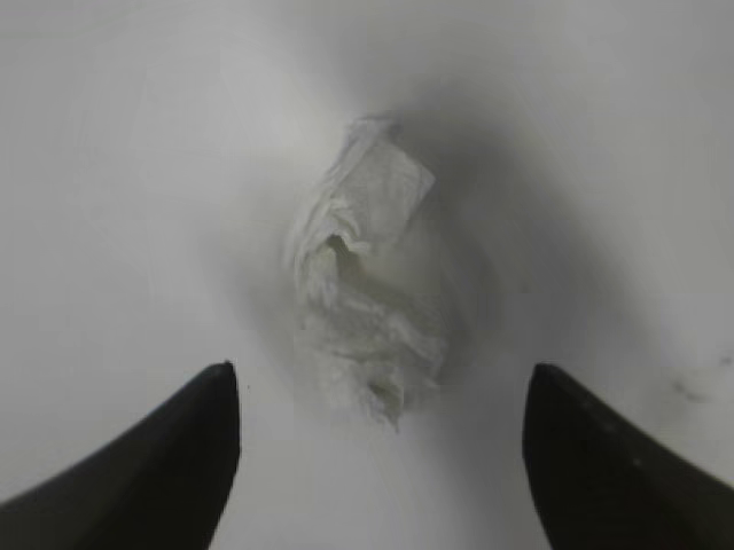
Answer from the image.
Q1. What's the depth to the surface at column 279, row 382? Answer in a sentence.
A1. From where the picture was taken, the surface at column 279, row 382 is about 203 millimeters away.

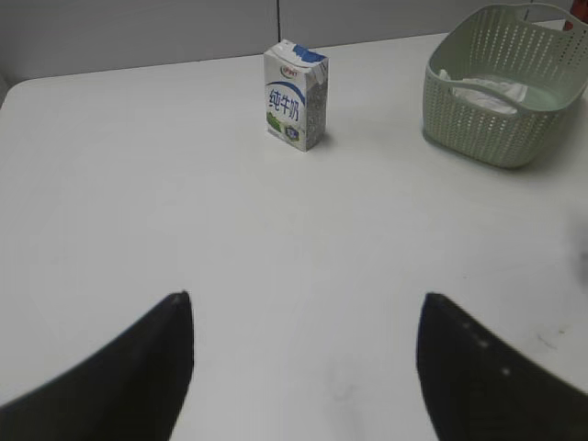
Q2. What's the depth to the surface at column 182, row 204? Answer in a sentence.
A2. From where the picture was taken, the surface at column 182, row 204 is about 475 millimeters away.

